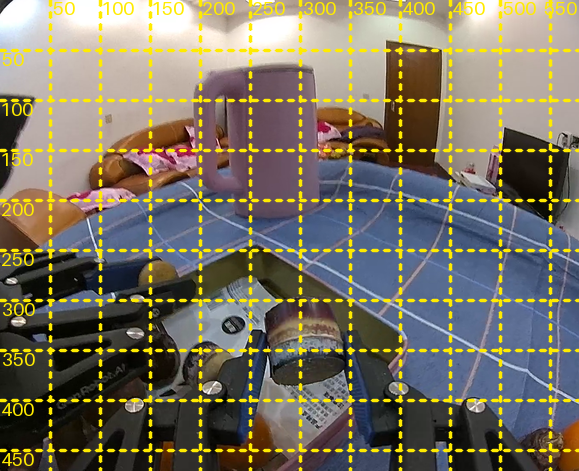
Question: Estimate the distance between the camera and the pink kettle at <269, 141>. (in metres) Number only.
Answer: 0.328

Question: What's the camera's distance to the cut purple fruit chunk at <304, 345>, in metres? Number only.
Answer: 0.097

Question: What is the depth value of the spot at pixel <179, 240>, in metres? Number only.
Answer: 0.325

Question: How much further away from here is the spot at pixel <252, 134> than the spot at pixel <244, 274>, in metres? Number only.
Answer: 0.093

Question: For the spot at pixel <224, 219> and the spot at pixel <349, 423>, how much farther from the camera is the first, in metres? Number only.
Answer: 0.281

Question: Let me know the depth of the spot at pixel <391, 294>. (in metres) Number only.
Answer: 0.221

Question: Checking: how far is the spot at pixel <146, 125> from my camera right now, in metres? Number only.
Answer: 2.588

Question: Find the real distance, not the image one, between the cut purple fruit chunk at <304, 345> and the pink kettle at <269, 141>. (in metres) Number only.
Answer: 0.286

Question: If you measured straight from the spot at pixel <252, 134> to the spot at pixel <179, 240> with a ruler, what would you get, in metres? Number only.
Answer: 0.165

